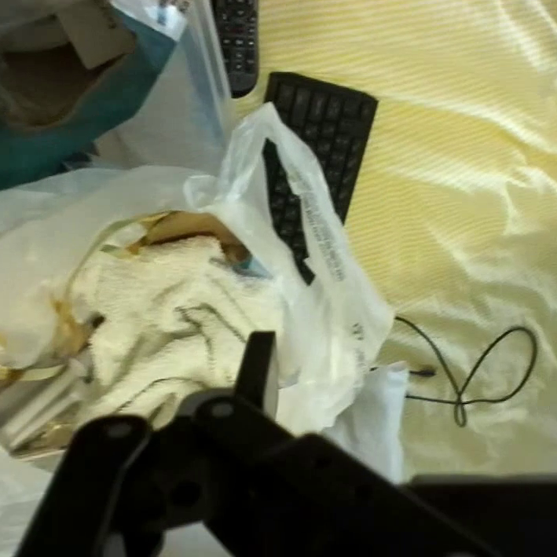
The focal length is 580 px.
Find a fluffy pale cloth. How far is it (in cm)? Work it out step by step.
Pixel: (182, 308)
Endpoints: (92, 335), (280, 326)
Apparent size = √((280 − 92)² + (335 − 326)²) = 188 px
Actual size ≈ 11.5 cm
Depth = focal length × actual size / apparent size = 580 × 11.5 / 188 = 35.5 cm
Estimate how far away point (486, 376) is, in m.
0.943
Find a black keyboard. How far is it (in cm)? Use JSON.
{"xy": [328, 111], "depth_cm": 61.0}
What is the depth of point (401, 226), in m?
0.757
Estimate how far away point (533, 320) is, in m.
0.945
